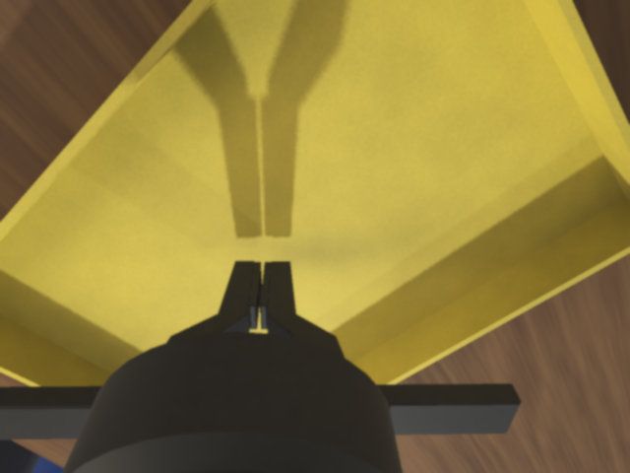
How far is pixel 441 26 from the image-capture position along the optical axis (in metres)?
0.113

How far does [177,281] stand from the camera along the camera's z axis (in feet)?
0.513

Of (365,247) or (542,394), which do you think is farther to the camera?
(542,394)

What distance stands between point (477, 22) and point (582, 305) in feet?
0.419

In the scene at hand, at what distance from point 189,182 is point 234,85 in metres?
0.034

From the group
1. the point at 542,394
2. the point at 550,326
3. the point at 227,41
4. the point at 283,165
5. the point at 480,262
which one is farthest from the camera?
the point at 542,394

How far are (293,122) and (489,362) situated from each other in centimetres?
14.3

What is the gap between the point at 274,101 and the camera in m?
0.122

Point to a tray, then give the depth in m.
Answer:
(330, 172), 0.135 m

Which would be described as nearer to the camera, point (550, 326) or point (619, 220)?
point (619, 220)

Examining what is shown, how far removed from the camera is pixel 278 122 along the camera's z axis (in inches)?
4.94

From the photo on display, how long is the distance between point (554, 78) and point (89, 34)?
0.421ft

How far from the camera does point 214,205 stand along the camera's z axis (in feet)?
0.459

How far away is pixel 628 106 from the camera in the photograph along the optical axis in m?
0.132

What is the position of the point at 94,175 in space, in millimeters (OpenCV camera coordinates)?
(-67, -19, 132)

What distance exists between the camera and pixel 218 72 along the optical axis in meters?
0.117

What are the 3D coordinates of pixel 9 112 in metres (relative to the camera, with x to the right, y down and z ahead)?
(-0.087, -0.035, 0.123)

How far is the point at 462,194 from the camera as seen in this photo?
142mm
